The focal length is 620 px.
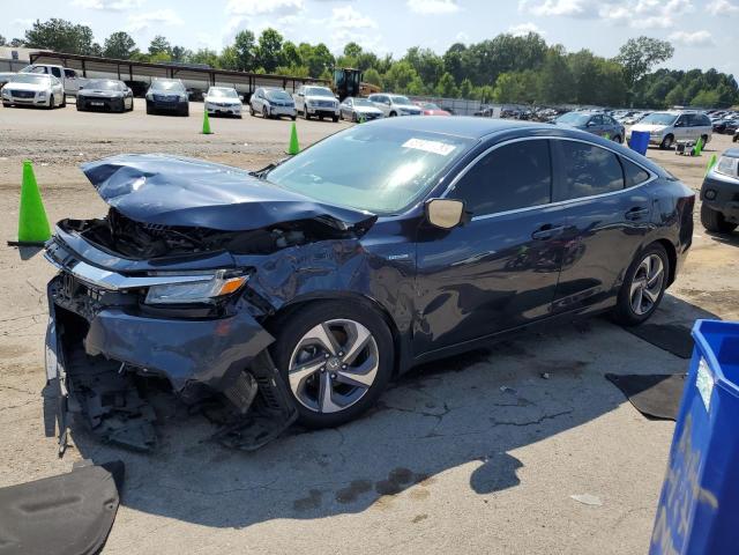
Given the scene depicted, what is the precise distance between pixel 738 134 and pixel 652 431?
42.4 m

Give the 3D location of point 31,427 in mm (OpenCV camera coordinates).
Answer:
(-1812, 802, 3352)

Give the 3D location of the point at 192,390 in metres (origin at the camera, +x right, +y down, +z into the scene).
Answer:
(-0.86, 0.54, 3.02)

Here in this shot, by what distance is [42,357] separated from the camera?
4.16m

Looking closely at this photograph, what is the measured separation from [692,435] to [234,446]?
85.1 inches

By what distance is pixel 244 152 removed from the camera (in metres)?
15.3

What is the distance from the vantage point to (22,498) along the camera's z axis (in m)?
2.74

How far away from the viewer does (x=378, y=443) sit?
3428 millimetres

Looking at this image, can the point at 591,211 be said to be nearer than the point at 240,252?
No

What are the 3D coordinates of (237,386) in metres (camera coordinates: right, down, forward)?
(-0.69, 0.57, 3.26)

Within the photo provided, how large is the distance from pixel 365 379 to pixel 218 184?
1374 mm

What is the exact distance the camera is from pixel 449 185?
3.87 m

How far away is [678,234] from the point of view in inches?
215

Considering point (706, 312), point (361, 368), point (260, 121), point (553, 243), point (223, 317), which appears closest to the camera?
point (223, 317)

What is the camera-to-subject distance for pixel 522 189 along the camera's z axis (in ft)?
14.0

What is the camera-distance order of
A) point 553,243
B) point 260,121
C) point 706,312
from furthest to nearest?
point 260,121
point 706,312
point 553,243

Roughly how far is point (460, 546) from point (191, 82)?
46.3m

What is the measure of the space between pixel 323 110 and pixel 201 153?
1834cm

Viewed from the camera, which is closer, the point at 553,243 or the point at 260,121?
the point at 553,243

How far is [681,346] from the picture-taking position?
514cm

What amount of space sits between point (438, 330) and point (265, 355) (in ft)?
3.85

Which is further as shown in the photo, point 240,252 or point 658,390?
point 658,390

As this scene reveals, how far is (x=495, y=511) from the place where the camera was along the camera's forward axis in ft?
9.64
